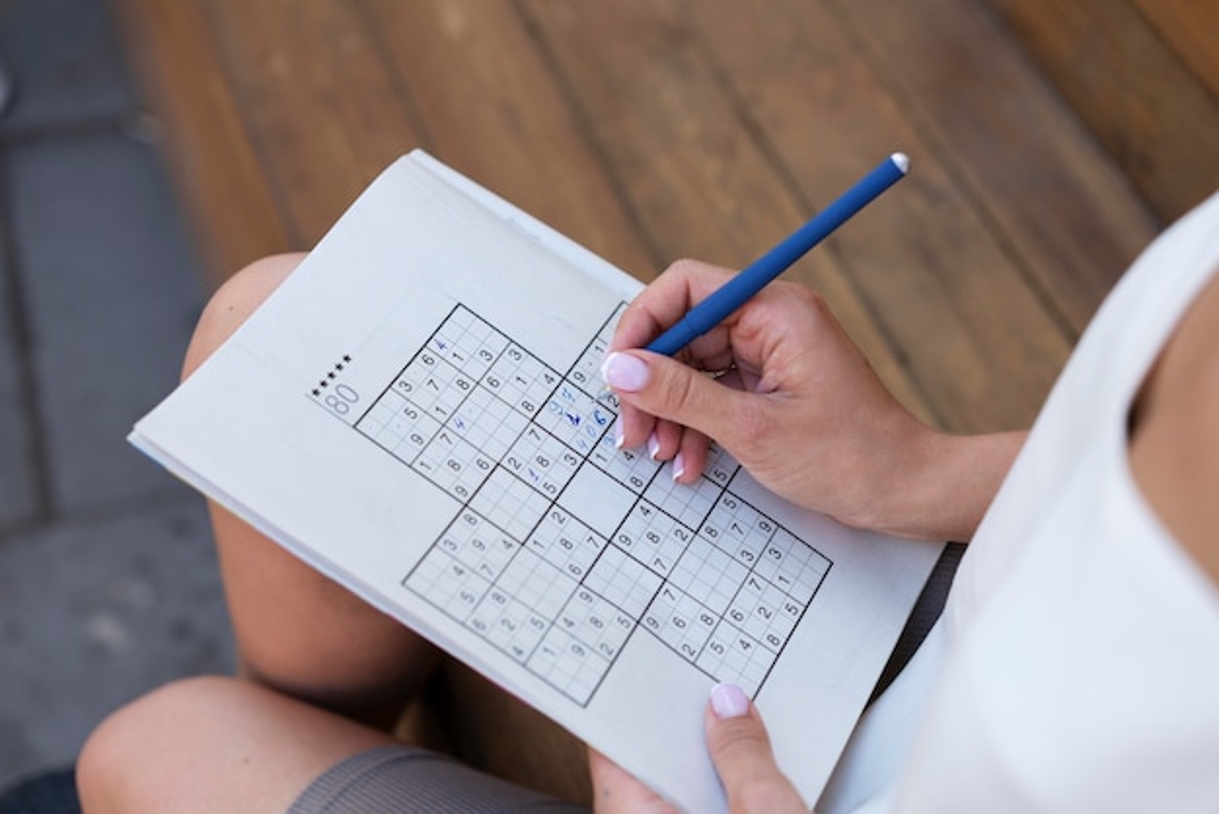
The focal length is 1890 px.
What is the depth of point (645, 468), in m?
0.719
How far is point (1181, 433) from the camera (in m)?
0.533
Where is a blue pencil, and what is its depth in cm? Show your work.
Location: (779, 258)
Edges: (655, 351), (908, 158)
Apparent size = √((908 − 655)² + (351 − 158)²) = 318 px
Physical size ≈ 11.8 cm
Distance from the camera = focal length × physical size / apparent size = 1890 × 11.8 / 318 = 70.1 cm
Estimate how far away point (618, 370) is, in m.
0.693
